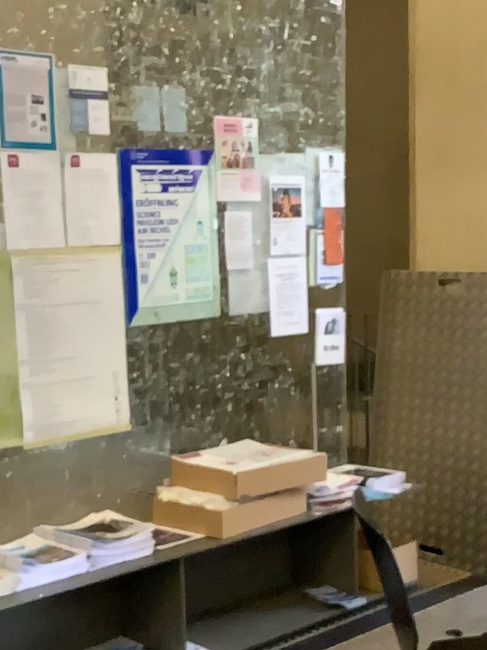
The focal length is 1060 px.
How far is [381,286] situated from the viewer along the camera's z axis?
484 centimetres

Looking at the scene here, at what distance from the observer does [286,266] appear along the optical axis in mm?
4174

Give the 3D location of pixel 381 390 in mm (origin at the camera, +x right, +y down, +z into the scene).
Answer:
(626, 300, 4828)

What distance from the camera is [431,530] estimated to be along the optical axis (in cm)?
442

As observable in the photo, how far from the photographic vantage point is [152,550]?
10.9 feet

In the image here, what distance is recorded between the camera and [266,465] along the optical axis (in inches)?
146

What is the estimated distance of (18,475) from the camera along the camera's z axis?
3385 millimetres

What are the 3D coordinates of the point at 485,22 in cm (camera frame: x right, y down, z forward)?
(98, -122, 439)

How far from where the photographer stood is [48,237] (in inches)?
133

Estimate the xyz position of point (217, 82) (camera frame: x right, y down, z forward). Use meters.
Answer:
(-0.09, -0.87, 3.87)

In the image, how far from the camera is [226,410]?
4.00 m

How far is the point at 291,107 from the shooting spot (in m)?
4.13
